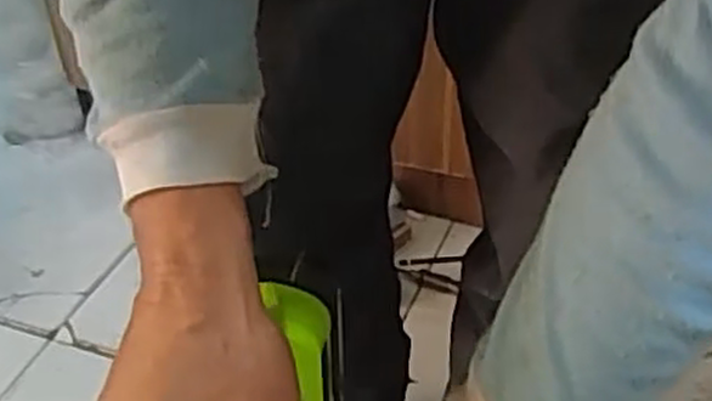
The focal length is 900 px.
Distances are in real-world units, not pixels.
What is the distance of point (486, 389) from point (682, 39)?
0.506ft

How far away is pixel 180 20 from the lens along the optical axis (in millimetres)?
365

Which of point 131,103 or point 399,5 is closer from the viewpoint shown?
point 131,103

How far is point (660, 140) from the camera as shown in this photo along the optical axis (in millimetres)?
318

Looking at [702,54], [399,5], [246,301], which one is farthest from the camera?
[399,5]

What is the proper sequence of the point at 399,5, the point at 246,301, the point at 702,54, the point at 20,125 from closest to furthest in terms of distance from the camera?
the point at 702,54 < the point at 246,301 < the point at 399,5 < the point at 20,125

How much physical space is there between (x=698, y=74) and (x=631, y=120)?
0.097ft

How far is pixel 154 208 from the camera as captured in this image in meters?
0.35

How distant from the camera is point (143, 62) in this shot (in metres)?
0.36

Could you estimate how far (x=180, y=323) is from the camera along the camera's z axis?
34.6 centimetres

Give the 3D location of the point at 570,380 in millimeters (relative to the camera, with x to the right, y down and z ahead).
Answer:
(82, 69, 337)

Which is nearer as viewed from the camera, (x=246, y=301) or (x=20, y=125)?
(x=246, y=301)

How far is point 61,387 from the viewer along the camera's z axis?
1.07 meters

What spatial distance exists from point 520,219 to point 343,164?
0.394 feet

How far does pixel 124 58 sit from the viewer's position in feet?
1.19

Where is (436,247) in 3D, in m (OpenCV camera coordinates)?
(0.116, 0.067, 1.271)

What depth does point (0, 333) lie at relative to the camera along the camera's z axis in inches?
44.18

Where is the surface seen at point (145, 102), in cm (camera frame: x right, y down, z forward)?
(-8.1, -3.7, 35.8)

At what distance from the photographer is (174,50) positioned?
362 millimetres

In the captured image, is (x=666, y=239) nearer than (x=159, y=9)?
Yes

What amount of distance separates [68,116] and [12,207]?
0.18 m

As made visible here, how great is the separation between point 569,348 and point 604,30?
0.25m

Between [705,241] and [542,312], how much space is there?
69 millimetres
